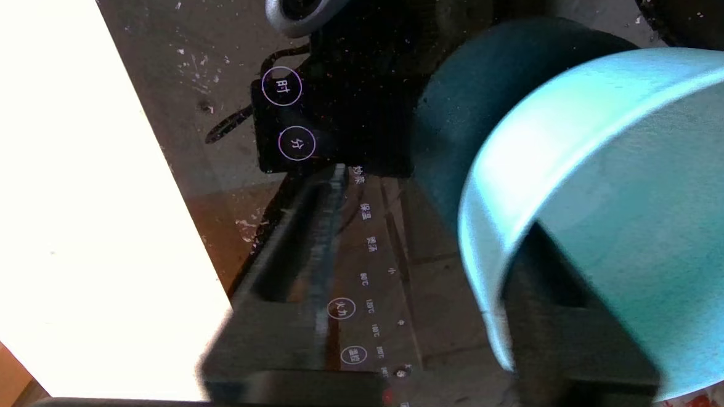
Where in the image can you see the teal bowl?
(625, 212)

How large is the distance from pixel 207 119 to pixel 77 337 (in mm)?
120

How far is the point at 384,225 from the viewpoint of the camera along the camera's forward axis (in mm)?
152

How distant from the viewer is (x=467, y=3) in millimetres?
117

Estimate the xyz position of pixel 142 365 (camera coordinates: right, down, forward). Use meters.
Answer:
(-0.100, 0.074, 0.185)

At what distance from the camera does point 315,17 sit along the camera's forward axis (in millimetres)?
112

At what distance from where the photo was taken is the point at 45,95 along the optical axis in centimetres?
12.3

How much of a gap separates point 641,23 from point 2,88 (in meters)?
0.196

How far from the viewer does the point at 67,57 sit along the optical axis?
118 millimetres

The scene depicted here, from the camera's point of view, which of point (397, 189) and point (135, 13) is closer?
point (135, 13)

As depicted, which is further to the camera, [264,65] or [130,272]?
[130,272]

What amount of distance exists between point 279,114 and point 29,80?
73 mm

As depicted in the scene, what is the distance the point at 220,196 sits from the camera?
14.1 cm

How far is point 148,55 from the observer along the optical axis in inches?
4.62

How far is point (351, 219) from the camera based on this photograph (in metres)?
0.151

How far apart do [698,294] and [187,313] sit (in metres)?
0.206

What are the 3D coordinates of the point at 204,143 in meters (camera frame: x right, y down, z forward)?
(-0.051, -0.020, 0.131)

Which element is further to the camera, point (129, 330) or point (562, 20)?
point (129, 330)
